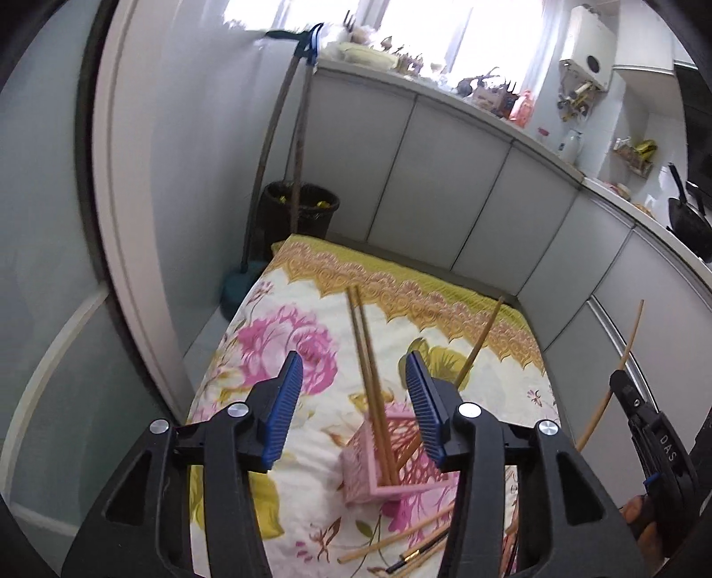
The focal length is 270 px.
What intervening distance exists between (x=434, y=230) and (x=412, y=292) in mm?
633

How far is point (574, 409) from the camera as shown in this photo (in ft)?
2.118

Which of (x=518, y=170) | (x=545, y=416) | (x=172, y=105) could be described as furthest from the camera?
(x=518, y=170)

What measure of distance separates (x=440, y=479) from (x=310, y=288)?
352 millimetres

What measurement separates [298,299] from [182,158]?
0.335 m

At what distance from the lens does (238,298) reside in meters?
0.722

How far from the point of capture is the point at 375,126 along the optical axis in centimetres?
85.3

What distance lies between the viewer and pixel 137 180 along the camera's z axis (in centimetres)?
17.8

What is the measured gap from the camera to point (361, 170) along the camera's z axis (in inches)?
37.82

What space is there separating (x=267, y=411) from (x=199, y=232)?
1.920ft

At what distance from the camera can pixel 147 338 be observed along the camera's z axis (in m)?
0.261

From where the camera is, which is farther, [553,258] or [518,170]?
[553,258]

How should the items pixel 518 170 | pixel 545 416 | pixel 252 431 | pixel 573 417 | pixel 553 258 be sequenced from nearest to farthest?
pixel 252 431, pixel 545 416, pixel 573 417, pixel 518 170, pixel 553 258

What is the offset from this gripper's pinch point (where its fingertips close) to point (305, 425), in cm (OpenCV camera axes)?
(-5.9, 12.0, 15.5)

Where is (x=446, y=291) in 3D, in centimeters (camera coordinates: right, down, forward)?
(19.4, 0.2, 57.2)

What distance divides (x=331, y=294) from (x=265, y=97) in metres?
0.553

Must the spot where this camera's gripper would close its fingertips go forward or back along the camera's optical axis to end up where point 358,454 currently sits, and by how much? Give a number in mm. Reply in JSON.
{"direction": "forward", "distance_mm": 86}

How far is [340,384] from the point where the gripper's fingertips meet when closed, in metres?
0.230

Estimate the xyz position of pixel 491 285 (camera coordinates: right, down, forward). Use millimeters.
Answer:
(642, -26, 1200)

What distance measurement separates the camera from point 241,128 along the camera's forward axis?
531 mm

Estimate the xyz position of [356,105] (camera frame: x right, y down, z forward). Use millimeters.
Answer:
(2, -659, 812)

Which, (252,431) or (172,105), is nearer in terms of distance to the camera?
(252,431)

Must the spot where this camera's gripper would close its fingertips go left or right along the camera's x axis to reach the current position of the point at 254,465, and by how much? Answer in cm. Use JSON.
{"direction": "left", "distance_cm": 2.8}

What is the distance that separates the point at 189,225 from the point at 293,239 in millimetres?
229

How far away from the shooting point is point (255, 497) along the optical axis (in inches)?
7.88

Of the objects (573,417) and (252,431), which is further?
(573,417)

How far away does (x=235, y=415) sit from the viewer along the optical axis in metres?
0.071
